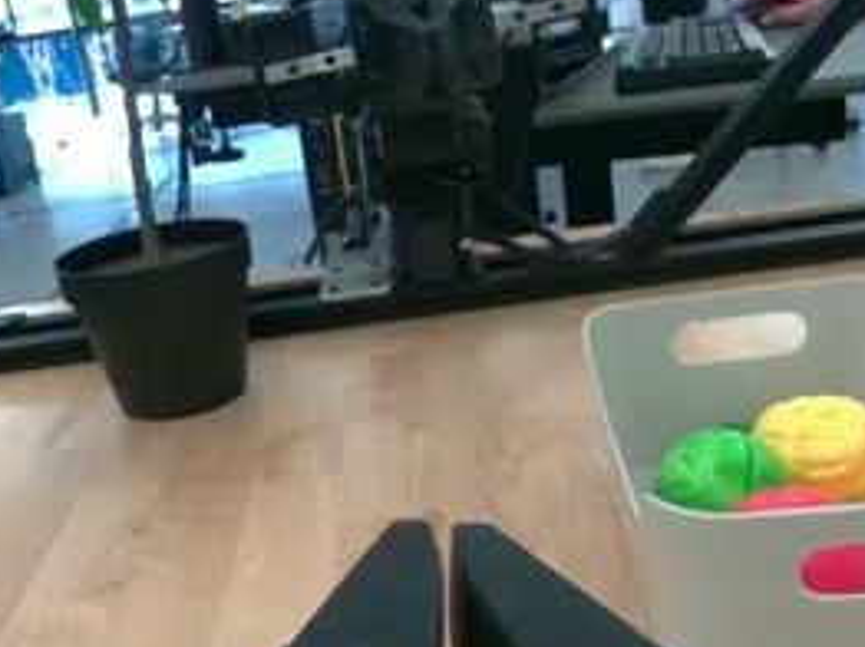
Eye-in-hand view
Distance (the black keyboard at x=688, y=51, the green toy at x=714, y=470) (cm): 85
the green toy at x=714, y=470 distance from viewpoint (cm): 40
